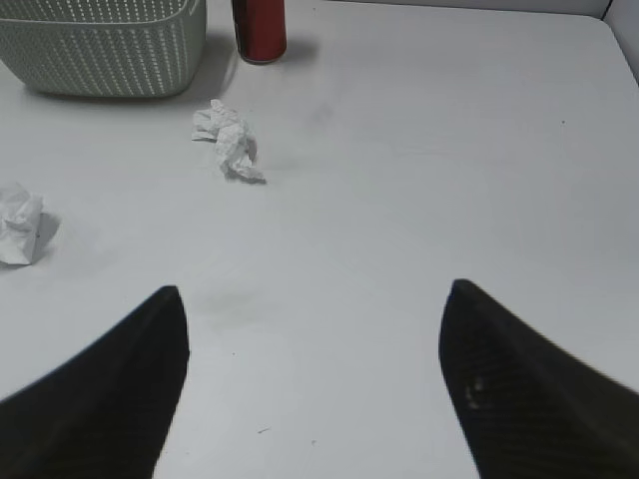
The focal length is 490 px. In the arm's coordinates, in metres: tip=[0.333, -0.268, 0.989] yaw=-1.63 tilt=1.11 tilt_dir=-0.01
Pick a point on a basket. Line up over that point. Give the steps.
Basket: at (136, 49)
Spot straight below the gripper: below the image
Offset right in the image ≈ -0.167 m
Offset up in the image ≈ 0.344 m
Image right, in the arm's axes = (cos(yaw), sin(yaw)) = (cos(-1.63), sin(-1.63)) = (-0.059, -0.998)
Image up, in the arm's axes = (-sin(yaw), cos(yaw)) = (0.998, -0.059)
Move = offset right · image right + offset up · image up = -0.167 · (-0.059, -0.998) + 0.344 · (0.998, -0.059) = (0.353, 0.146) m
Goal = tip + move = (0.333, -0.268) + (0.353, 0.146) = (0.686, -0.122) m
Distance to move = √(0.353² + 0.146²) = 0.382 m
Lined up before moving (within 0.02 m)? 0.382 ≥ 0.02, so no
